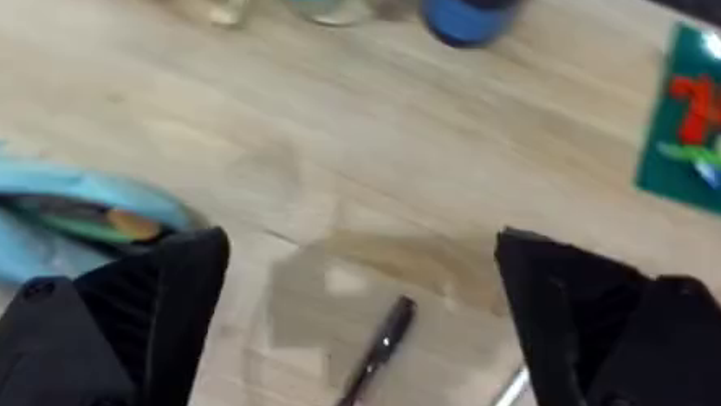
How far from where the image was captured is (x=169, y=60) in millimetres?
490

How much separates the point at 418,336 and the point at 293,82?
233 millimetres

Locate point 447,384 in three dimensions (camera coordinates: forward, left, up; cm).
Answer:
(47.4, -6.9, -14.4)

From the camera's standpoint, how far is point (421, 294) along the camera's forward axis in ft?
1.580

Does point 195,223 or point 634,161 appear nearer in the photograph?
point 195,223

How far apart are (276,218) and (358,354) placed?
0.127m

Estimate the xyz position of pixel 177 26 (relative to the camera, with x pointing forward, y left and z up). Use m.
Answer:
(0.495, 0.153, 0.147)

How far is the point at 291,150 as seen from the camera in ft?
1.603

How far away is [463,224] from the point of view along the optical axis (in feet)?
1.614

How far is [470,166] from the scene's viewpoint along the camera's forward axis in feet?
1.637

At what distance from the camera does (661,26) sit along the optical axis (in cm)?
53.0

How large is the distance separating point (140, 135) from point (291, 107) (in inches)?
4.88

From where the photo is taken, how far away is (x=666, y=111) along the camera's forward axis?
51.6 centimetres

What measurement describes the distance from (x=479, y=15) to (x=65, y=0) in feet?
1.108

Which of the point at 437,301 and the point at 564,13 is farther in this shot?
the point at 564,13

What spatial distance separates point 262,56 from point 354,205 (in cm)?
14.8

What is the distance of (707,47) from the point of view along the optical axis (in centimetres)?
52.6

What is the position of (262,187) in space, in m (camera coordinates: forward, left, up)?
(0.483, 0.080, 0.013)

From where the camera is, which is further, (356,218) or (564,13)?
(564,13)

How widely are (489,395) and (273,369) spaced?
17.3cm

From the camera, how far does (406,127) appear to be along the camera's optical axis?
0.499m
